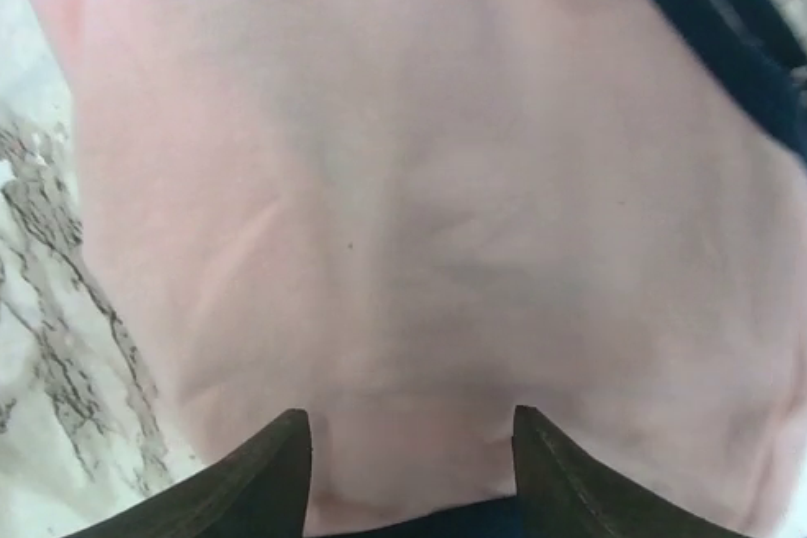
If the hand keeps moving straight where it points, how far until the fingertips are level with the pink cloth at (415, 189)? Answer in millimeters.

35

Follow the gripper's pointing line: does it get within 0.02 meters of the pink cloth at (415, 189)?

No

